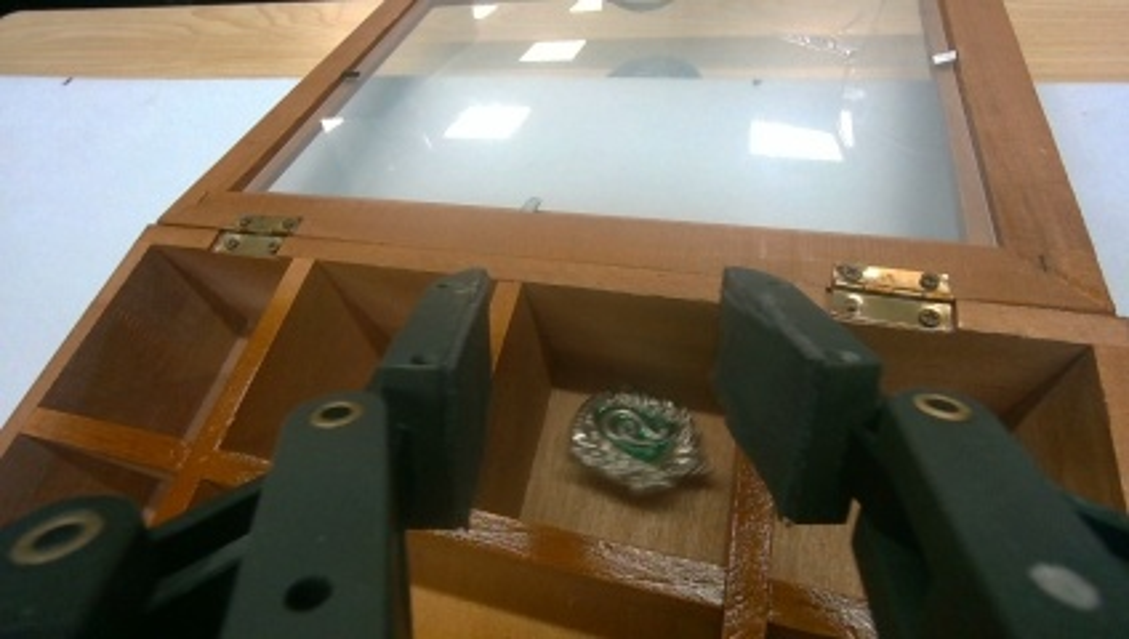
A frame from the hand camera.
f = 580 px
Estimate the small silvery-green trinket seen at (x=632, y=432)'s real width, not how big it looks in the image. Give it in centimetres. Roughly 2.6cm
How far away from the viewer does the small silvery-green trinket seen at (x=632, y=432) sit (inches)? Roughly 6.3in
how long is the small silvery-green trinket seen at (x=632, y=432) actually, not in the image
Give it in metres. Roughly 0.039m
